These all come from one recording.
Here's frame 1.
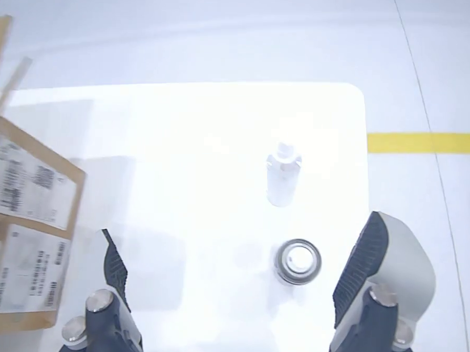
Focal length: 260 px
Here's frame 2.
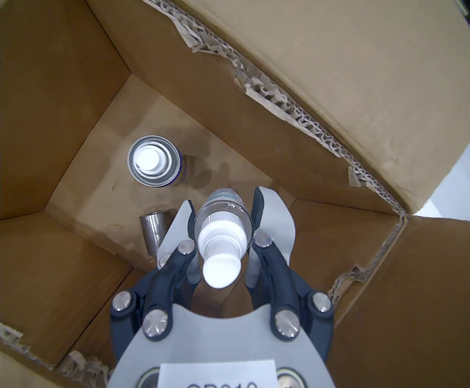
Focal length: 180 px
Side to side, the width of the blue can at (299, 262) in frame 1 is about 1.7 inches.
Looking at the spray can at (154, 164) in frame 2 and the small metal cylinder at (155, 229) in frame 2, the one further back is the small metal cylinder.
